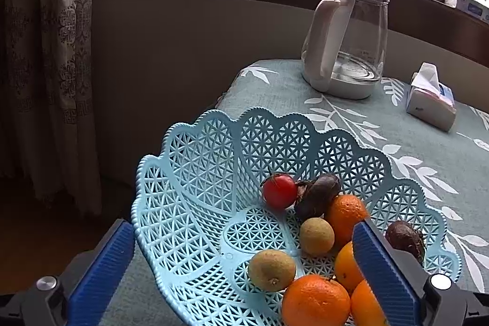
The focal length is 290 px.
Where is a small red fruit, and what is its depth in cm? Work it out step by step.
Position in the image: (279, 189)
Edge pixels: (264, 201), (294, 181)
Size in the image = sqrt((294 - 264)^2 + (201 - 181)^2) = 36 px
Actual size: about 2.7 cm
Depth = focal length * actual size / size in the image = 290 * 2.7 / 36 = 21.8 cm
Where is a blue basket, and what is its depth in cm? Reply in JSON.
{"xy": [201, 218], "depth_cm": 19.0}
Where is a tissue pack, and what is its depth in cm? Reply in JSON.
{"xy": [430, 102], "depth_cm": 41.3}
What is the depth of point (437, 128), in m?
0.416
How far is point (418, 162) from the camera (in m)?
0.317
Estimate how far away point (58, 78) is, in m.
0.726
